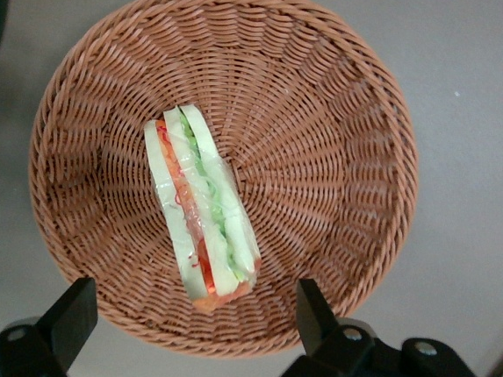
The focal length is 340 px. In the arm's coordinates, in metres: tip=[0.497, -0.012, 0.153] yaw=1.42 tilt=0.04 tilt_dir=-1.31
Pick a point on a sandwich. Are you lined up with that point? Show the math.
Sandwich: pixel (199, 210)
Where the gripper would land: (205, 250)
Offset right in the image ≈ -0.005 m
Offset up in the image ≈ 0.019 m
Image right, in the arm's axes = (cos(yaw), sin(yaw)) = (cos(1.42), sin(1.42)) = (0.150, 0.989)
Image up, in the arm's axes = (-sin(yaw), cos(yaw)) = (-0.989, 0.150)
Move = offset right × image right + offset up × image up = -0.005 × (0.150, 0.989) + 0.019 × (-0.989, 0.150) = (-0.020, -0.002) m
Target = tip + move = (0.497, -0.012) + (-0.020, -0.002) = (0.477, -0.014) m
Length of the move = √((-0.020)² + (-0.002)²) = 0.02010 m
Lined up (within 0.02 m)? 0.02010 ≥ 0.02, so no
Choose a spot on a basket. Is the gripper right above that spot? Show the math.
Basket: pixel (319, 135)
Where the gripper would land: (205, 250)
Offset right in the image ≈ 0.089 m
Offset up in the image ≈ 0.061 m
Image right, in the arm's axes = (cos(yaw), sin(yaw)) = (cos(1.42), sin(1.42)) = (0.150, 0.989)
Image up, in the arm's axes = (-sin(yaw), cos(yaw)) = (-0.989, 0.150)
Move = offset right × image right + offset up × image up = 0.089 × (0.150, 0.989) + 0.061 × (-0.989, 0.150) = (-0.047, 0.097) m
Target = tip + move = (0.497, -0.012) + (-0.047, 0.097) = (0.450, 0.085) m
Length of the move = √((-0.047)² + 0.097²) = 0.108 m
Lined up (within 0.02 m)? 0.108 ≥ 0.02, so no
